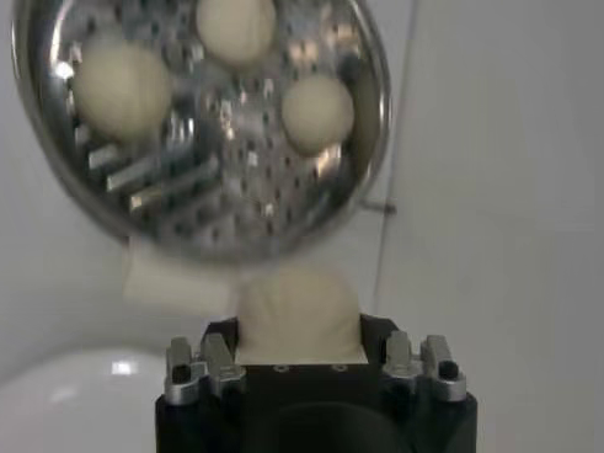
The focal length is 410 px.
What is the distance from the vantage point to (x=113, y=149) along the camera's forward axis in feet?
1.092

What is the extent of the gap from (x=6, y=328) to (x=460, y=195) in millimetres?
552

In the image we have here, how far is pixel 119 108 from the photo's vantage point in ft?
0.994

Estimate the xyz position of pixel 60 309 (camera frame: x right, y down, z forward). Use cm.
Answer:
(-26.8, 9.2, 43.4)

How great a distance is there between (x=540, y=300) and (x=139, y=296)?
0.373 m

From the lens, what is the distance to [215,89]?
375 mm

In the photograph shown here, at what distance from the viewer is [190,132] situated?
0.363 m

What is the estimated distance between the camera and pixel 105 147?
1.082 ft

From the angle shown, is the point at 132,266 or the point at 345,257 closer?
the point at 132,266

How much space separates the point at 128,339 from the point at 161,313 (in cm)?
4.7

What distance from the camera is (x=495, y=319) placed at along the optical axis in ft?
1.471

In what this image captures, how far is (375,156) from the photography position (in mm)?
362

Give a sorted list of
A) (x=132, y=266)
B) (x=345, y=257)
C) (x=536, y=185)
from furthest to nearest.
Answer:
1. (x=345, y=257)
2. (x=536, y=185)
3. (x=132, y=266)

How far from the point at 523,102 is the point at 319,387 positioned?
455 millimetres

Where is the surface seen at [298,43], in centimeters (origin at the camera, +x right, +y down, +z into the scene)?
(-0.4, -18.5, 41.3)

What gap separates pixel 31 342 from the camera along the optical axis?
0.419 meters

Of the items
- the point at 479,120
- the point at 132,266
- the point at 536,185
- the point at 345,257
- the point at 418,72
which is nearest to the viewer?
the point at 132,266

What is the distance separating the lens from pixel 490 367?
1.456 ft

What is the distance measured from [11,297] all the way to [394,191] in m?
0.521

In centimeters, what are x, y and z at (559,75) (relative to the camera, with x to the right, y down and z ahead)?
(27.3, -16.0, 44.3)

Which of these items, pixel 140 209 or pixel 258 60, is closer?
pixel 140 209

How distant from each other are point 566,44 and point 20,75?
1.664 feet
